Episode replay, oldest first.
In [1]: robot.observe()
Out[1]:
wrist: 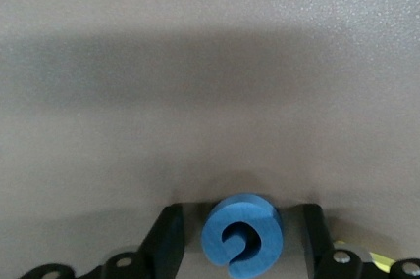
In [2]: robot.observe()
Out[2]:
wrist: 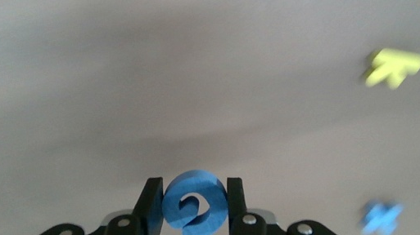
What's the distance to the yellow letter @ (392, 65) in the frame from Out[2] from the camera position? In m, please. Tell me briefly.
Depth: 0.214 metres.
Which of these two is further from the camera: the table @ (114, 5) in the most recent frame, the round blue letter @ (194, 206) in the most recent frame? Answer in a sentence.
The farther one is the table.
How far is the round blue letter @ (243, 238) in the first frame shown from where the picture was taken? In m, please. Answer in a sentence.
The depth is 0.148 metres.
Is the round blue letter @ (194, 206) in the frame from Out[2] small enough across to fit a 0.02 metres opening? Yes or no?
no
